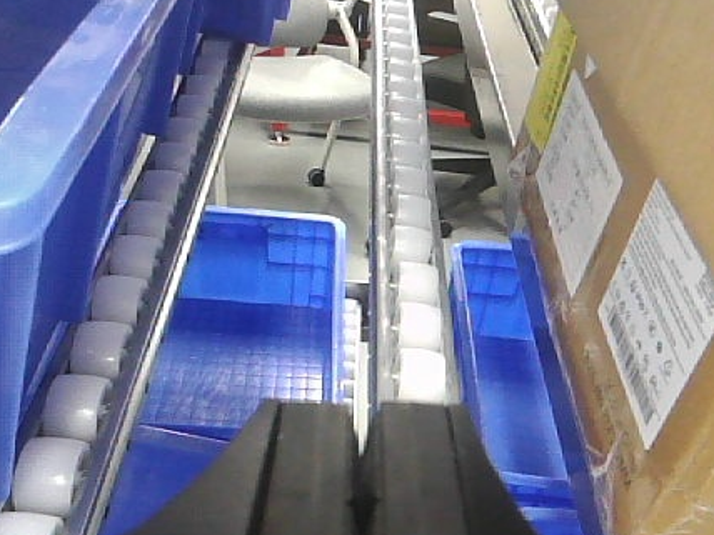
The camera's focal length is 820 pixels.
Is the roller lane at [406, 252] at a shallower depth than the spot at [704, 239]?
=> nope
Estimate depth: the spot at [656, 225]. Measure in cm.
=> 27.8 centimeters
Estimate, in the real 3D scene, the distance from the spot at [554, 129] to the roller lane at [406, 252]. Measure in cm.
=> 9.9 centimeters
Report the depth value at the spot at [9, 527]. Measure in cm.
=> 29.4 centimeters
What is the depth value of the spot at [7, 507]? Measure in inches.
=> 11.9 inches
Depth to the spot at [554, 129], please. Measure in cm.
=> 42.2 centimeters
